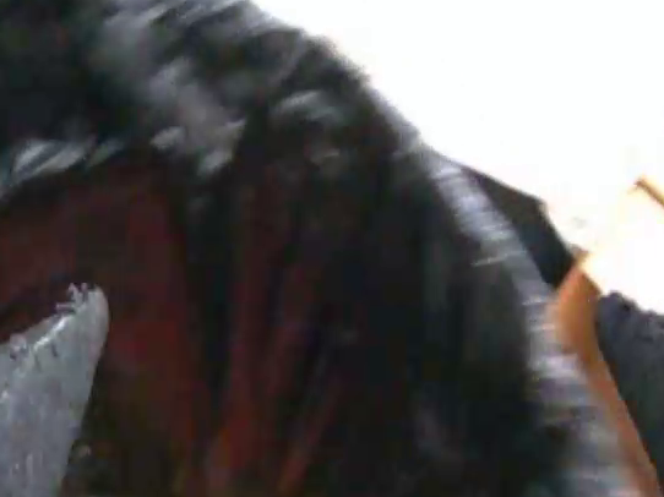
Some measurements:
[request] Answer this for the image: the spot at pixel (556, 234) closer to the camera than the spot at pixel (593, 94)?
A) Yes
B) No
[reply] B
[request] Are the camera and the spot at pixel (223, 18) separated by more than 100 millimeters?
A) No
B) Yes
[reply] B
[request] Guess how far the spot at pixel (474, 131) is from the lens.
A) 1212 millimeters
B) 837 millimeters
[reply] B
[request] Camera distance of the spot at pixel (292, 66)?
A) 146 millimeters
B) 230 millimeters
[reply] B
[request] What distance is the spot at pixel (545, 63) from the camera at?
A) 3073 millimeters
B) 847 millimeters
C) 1302 millimeters
D) 2000 millimeters
[reply] B
[request] Judging from the image, how far is the spot at pixel (223, 18) from the spot at pixel (292, 66)?
A) 58 millimeters
B) 28 millimeters
C) 118 millimeters
[reply] B
